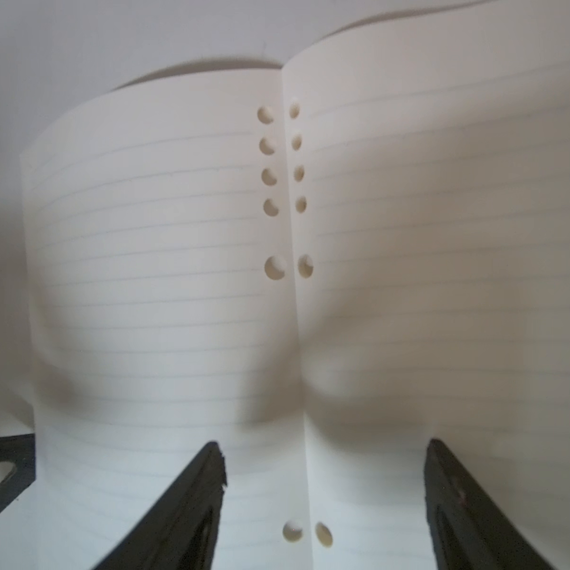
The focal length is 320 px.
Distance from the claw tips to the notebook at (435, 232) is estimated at 7.5 cm.
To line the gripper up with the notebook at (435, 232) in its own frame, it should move 3.7 cm to the right and 5.7 cm up.
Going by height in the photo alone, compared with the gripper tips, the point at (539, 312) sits higher.
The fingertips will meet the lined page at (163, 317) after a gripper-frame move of 6.2 cm to the left, 1.8 cm up and 4.7 cm forward.
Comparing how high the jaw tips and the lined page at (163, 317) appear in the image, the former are lower.
